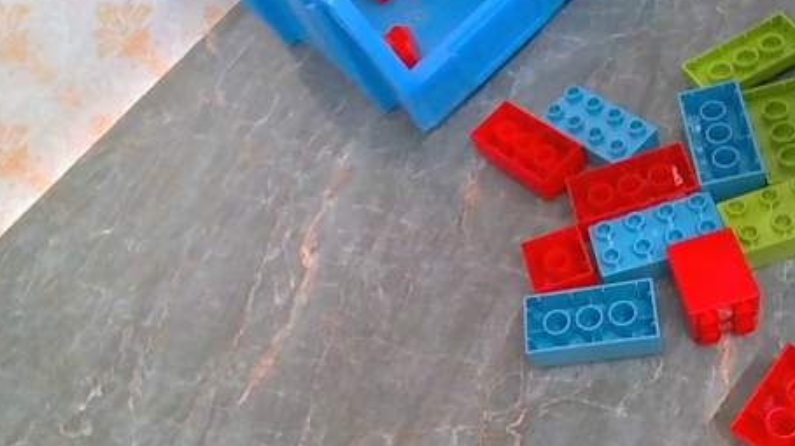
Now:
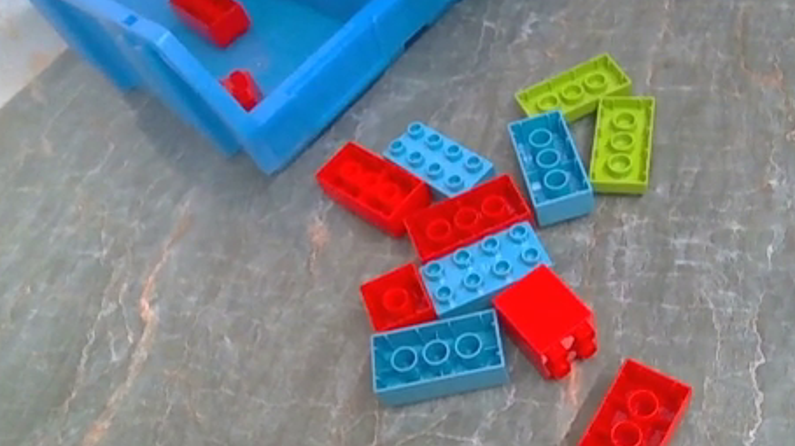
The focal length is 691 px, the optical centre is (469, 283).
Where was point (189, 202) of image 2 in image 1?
[348, 154]
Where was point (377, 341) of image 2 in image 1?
[530, 303]
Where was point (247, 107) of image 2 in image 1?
[409, 64]
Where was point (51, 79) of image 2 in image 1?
[224, 31]
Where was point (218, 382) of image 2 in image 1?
[370, 330]
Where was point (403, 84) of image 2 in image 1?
[561, 41]
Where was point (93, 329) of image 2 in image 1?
[259, 272]
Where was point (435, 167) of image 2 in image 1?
[595, 131]
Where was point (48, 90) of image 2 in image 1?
[221, 42]
